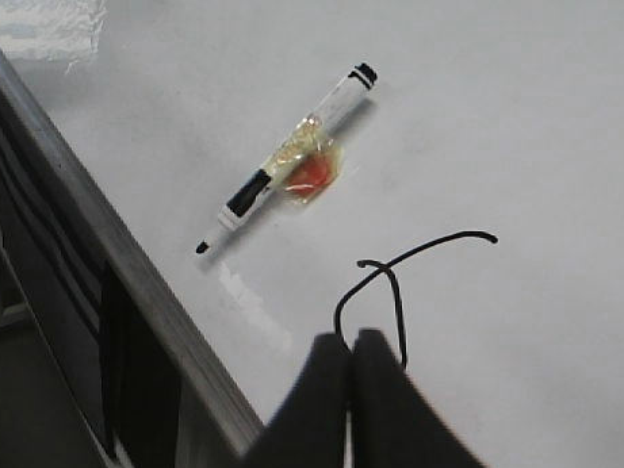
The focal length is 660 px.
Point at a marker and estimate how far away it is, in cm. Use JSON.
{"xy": [355, 85], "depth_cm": 38.7}
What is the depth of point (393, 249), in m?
0.340
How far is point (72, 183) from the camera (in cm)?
44.5
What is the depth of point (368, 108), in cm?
38.3
